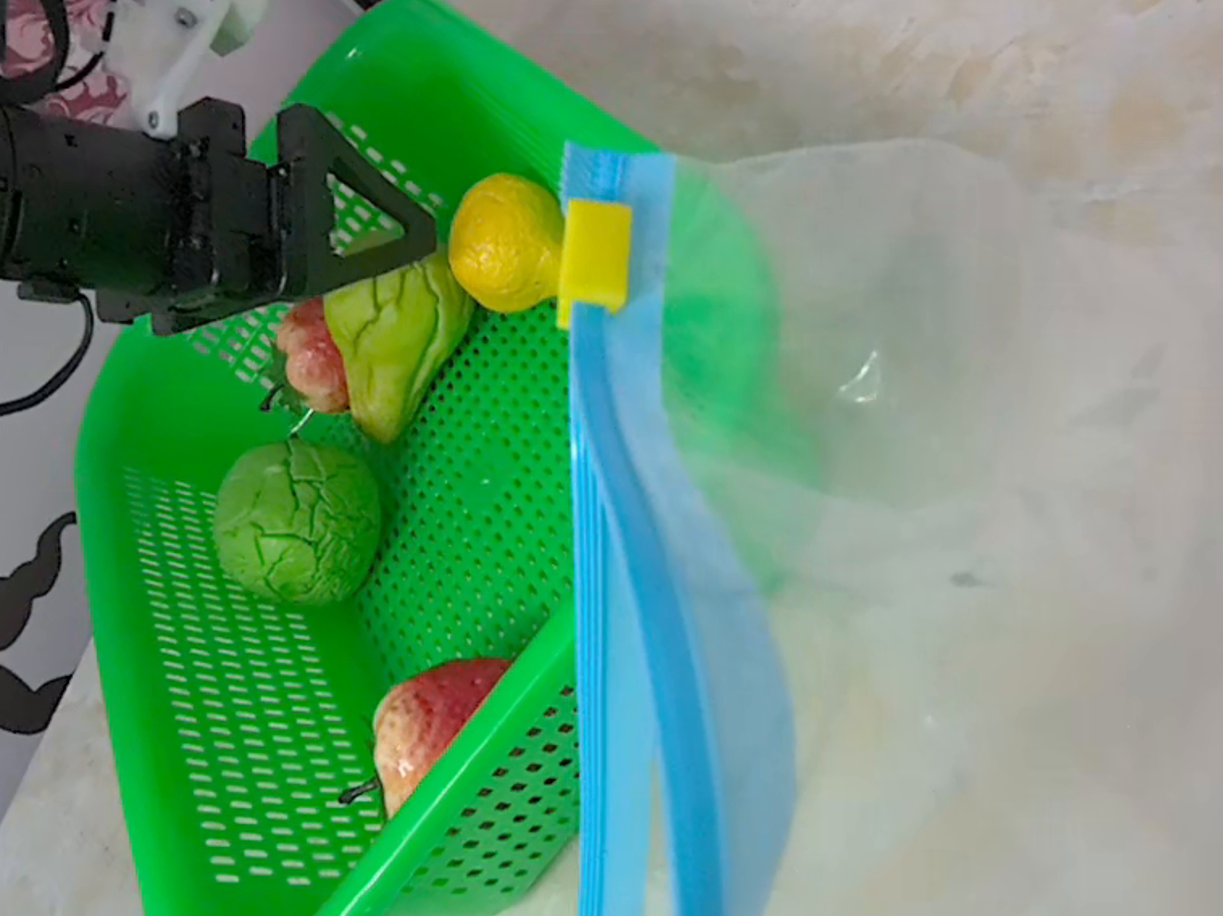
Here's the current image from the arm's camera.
Is the breadth of the green ball smaller than 4 centimeters? Answer in JSON. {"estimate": false}
Give me the depth of the green ball. Answer in cm. Answer in JSON. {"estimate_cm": 45.1}
